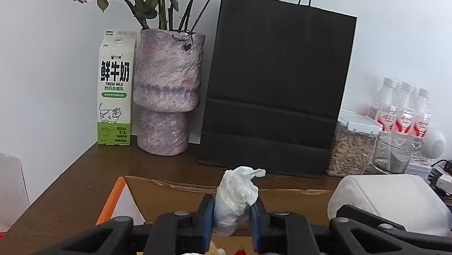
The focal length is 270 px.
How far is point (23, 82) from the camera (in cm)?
58.3
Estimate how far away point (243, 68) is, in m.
0.480
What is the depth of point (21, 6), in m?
0.513
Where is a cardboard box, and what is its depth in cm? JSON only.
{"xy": [138, 198], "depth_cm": 31.2}
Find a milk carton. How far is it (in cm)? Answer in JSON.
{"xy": [117, 47], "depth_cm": 47.7}
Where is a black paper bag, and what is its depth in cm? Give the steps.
Location: (280, 57)
Endpoints: (209, 76), (341, 99)
Size in the image = sqrt((341 - 209)**2 + (99 - 76)**2) = 134 px
Actual size ~ 24.9 cm
Depth = focal length * actual size / size in the image = 270 * 24.9 / 134 = 50.2 cm
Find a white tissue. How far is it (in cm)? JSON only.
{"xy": [237, 193], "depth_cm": 12.8}
